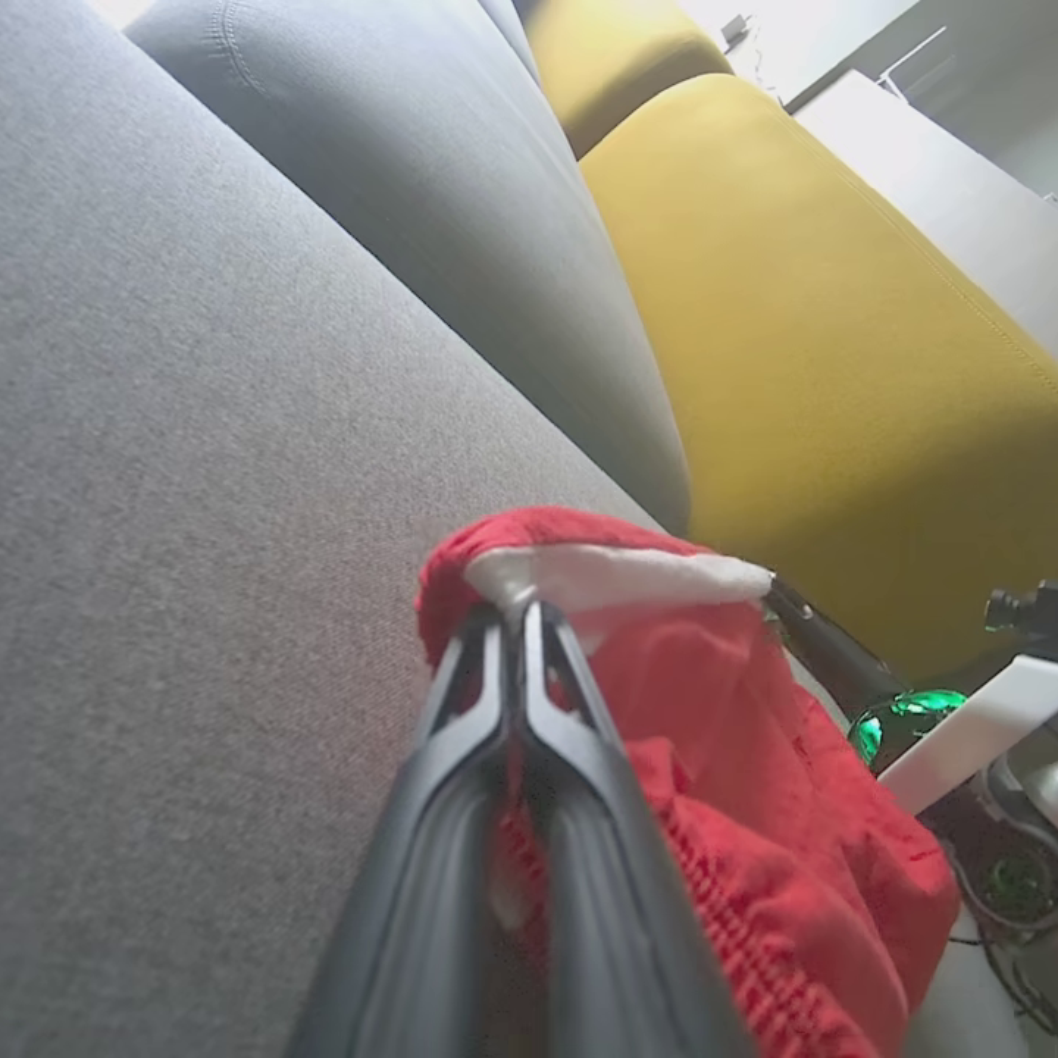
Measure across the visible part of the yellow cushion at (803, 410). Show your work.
Physical span ≈ 38.9 cm
Edges: (692, 527), (947, 260)
Span in pixels = √((947 - 692)² + (527 - 260)²) = 369 px
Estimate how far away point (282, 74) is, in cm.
41.9
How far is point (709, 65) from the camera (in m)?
1.36
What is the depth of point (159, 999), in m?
0.10
